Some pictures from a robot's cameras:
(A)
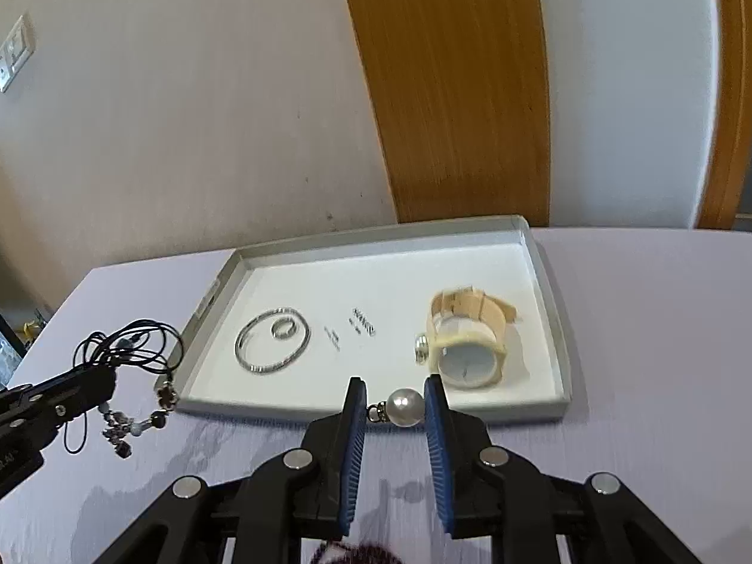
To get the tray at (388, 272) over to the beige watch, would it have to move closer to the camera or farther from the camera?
Closer

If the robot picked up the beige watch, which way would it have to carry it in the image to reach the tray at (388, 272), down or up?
Up

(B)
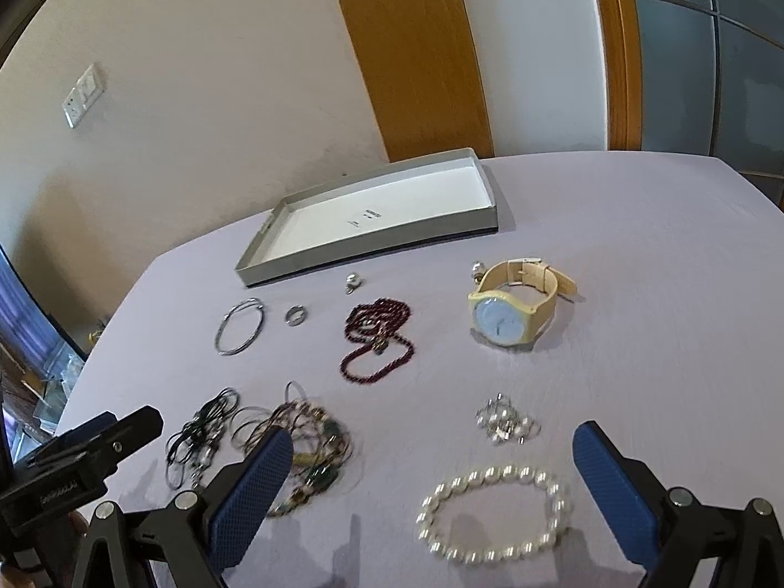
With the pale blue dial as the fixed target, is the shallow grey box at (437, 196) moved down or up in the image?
Down

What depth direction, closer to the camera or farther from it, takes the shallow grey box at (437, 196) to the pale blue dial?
Closer

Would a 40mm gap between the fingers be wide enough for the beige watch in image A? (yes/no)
No

